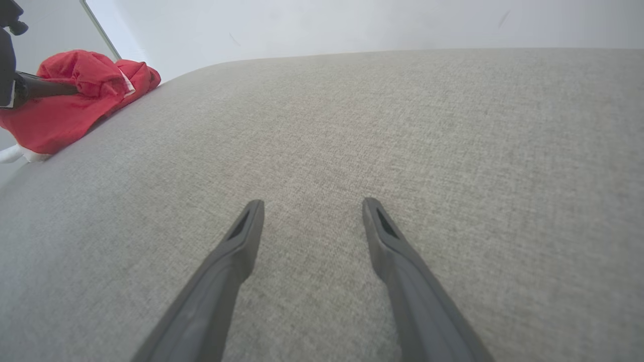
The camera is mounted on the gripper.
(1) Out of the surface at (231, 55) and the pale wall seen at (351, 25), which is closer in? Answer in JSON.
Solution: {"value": "pale wall seen at (351, 25)"}
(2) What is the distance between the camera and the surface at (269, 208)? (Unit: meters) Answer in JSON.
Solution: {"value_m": 0.121}
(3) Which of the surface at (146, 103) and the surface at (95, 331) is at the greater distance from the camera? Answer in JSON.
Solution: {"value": "surface at (146, 103)"}
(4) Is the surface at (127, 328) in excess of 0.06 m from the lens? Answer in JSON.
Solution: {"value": true}
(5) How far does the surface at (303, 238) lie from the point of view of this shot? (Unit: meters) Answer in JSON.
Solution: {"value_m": 0.105}
